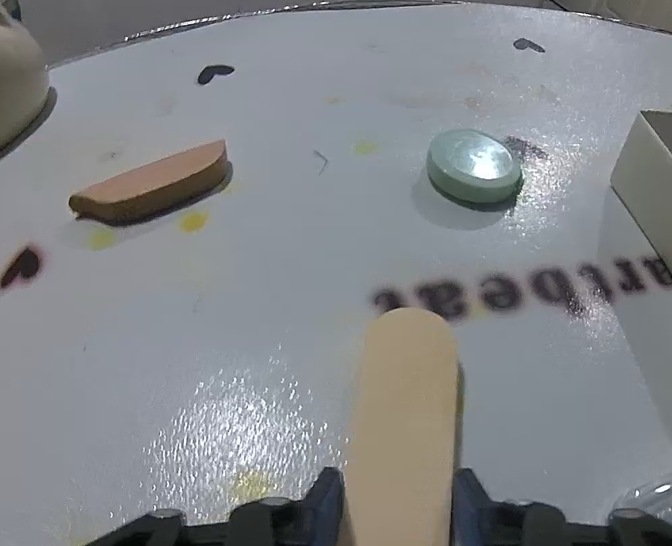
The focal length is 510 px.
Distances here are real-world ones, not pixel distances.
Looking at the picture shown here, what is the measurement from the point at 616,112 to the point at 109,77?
390 mm

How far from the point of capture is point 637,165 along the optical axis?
231 millimetres

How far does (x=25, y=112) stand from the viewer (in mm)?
320

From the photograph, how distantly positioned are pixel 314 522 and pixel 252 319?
0.114m

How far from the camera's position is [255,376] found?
0.189 meters

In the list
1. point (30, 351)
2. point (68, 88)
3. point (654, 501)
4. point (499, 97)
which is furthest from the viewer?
point (68, 88)

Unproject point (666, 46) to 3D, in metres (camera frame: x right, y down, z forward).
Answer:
(0.344, -0.270, 0.427)

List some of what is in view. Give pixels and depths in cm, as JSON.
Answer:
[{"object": "printed lettering", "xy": [501, 294], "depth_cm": 21.0}, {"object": "table", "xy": [128, 378], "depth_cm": 19.0}]

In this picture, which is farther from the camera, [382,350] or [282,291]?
[282,291]

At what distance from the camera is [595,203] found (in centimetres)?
25.0

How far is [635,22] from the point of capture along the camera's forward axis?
75.59 inches

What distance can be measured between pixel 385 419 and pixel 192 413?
75mm

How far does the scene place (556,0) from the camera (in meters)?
2.479

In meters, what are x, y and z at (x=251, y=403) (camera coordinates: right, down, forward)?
(-0.032, 0.047, 0.181)

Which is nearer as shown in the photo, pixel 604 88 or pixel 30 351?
pixel 30 351

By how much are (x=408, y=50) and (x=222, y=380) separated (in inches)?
11.56

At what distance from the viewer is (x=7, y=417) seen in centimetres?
17.9

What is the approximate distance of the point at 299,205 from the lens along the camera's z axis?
24.8 cm
